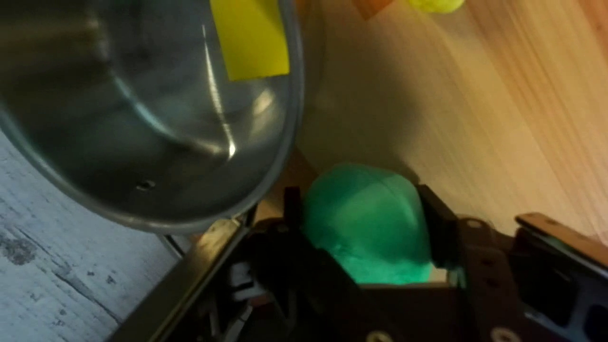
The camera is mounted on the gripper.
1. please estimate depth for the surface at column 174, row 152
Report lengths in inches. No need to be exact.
Approximately 7 inches.
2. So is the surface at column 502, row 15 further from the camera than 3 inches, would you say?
yep
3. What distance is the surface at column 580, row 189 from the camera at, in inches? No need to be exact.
I'd estimate 6 inches.
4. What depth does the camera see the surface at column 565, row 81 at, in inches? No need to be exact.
It's roughly 5 inches from the lens.
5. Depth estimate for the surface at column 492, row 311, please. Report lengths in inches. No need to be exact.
Looks like 3 inches.
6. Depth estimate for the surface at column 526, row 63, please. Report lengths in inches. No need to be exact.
5 inches, roughly.
